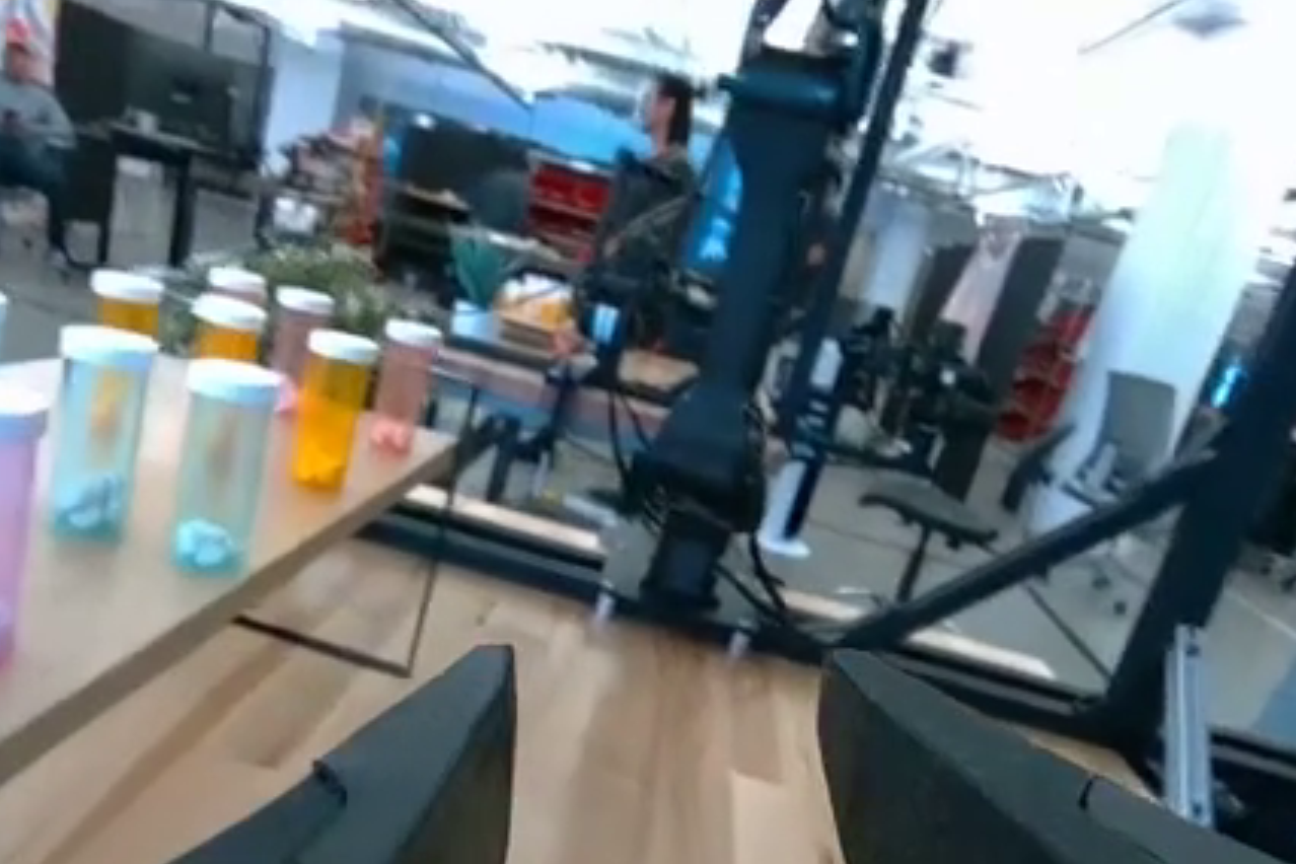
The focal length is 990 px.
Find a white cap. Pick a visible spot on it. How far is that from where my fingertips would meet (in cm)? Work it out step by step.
Where the fingertips would meet: pixel (687, 697), depth: about 11.0 cm
White cap: pixel (229, 381), depth: about 28.4 cm
Forward = object depth - fingertip depth = 28.4 - 11.0 = 17.4 cm
Right of the fingertips: about -11.6 cm
Down from the fingertips: about -6.0 cm
Distance = sqrt(forward^2 + right^2 + down^2) = sqrt(17.4^2 + (-11.6)^2 + (-6.0)^2) = 21.8 cm
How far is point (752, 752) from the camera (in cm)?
60.5
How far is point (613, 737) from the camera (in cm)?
57.5
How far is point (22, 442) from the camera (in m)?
0.209
